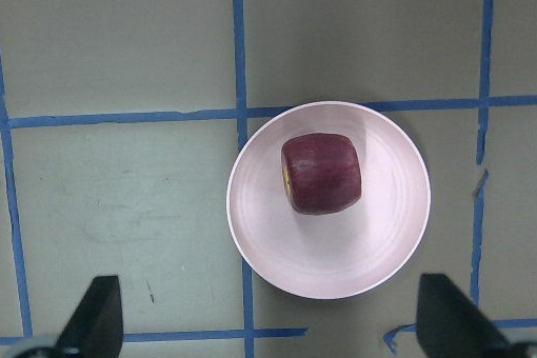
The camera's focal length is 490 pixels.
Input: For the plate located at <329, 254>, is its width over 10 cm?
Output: yes
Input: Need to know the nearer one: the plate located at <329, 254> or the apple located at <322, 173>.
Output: apple
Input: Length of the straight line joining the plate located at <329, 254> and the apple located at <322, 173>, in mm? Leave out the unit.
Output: 129
